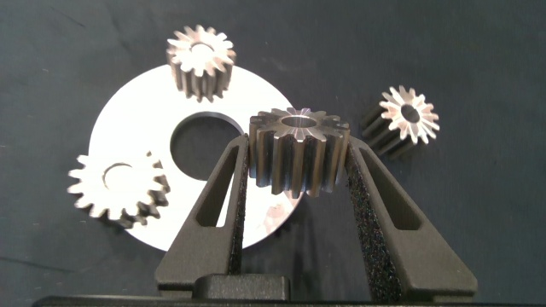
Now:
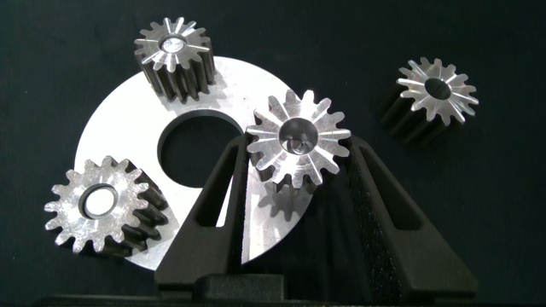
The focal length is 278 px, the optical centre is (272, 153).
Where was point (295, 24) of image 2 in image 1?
[297, 39]
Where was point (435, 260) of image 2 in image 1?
on the gripper
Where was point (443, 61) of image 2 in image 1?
[416, 91]
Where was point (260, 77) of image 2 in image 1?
[266, 84]
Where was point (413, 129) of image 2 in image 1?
[388, 143]
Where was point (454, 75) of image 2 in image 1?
[423, 104]
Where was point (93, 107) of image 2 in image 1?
[111, 93]
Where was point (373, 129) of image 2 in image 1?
hidden
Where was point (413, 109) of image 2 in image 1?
[390, 128]
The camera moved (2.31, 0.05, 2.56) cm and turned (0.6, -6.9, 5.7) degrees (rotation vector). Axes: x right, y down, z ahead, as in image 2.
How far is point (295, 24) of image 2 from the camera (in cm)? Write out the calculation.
In image 1: (297, 39)
Lens distortion: small
Corrected for the turn = (297, 39) rotated by (-0.6, 6.9, -5.7) degrees = (319, 37)
Parallax in x = 319 - 295 = 24 px
Pixels from centre = 319 - 272 = 47 px
Depth = (focal length * move right - pixels from centre * move ahead) / parallax = (278 * 2.31 - 47 * 2.56) / 24 = (642.18 - 120.32) / 24 = 521.86 / 24 = 21.7 cm
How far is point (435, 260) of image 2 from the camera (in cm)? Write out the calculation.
In image 1: it moves with the camera, so can't triangulate
Estimated depth ~ 6.7 cm
